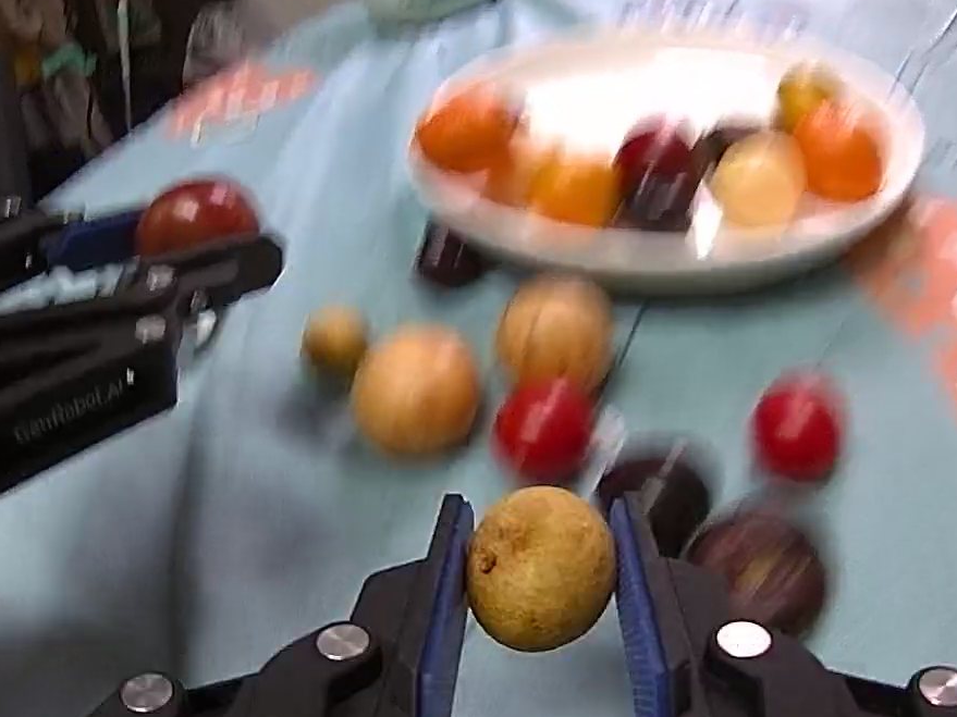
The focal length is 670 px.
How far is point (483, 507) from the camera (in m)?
0.21
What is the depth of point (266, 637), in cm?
17.6
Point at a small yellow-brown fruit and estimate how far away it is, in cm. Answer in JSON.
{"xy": [541, 584], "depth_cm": 9.9}
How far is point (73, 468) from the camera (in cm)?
23.6
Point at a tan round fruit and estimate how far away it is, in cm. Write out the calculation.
Location: (416, 388)
Opposite edges: (351, 392), (482, 392)
Apparent span = 482 - 351 = 131 px
Actual span ≈ 4.4 cm
Depth = focal length · actual span / apparent span = 670 · 4.4 / 131 = 22.5 cm
